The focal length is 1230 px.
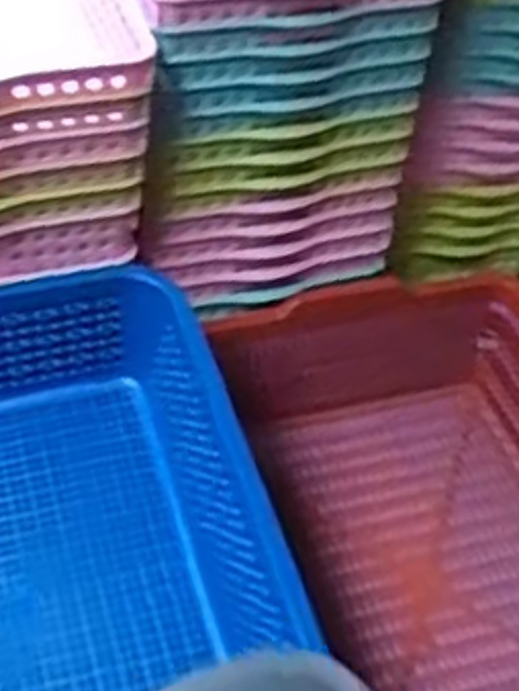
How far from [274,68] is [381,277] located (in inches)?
9.05

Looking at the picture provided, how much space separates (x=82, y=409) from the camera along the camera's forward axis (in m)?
0.824

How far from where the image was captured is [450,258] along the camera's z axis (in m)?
1.068

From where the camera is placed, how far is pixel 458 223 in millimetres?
1045

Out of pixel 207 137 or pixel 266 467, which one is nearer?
pixel 207 137

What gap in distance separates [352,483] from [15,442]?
0.904 feet

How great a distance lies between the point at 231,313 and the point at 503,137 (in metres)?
0.268

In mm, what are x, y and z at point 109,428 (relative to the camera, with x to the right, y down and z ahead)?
(-99, 54, 824)

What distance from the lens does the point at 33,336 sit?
806mm

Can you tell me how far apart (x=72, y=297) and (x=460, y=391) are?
370 millimetres

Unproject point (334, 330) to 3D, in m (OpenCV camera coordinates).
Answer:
(0.058, -0.013, 0.981)

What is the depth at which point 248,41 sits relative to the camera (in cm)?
78.9

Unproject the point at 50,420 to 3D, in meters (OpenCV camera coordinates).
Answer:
(-0.139, 0.049, 0.821)

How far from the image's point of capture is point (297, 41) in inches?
31.50

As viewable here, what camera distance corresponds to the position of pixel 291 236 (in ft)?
3.021

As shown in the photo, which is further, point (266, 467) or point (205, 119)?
point (266, 467)

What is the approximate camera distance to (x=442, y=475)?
985 mm

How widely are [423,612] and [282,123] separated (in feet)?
1.157

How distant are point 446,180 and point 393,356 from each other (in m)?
0.150

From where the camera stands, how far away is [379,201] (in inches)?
36.49
